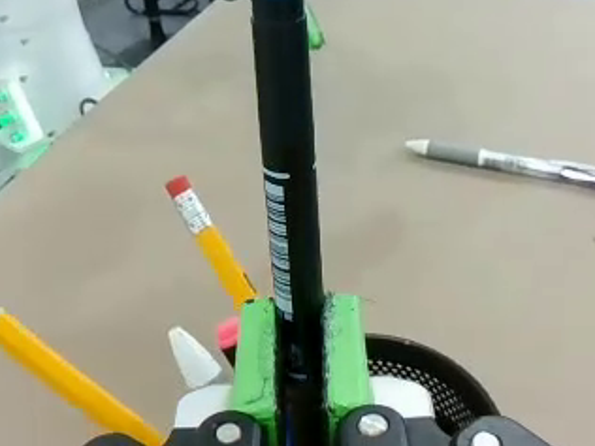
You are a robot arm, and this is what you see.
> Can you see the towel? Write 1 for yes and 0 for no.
0
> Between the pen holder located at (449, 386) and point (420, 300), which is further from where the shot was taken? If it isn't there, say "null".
That would be point (420, 300).
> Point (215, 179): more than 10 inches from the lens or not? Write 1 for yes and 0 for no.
1
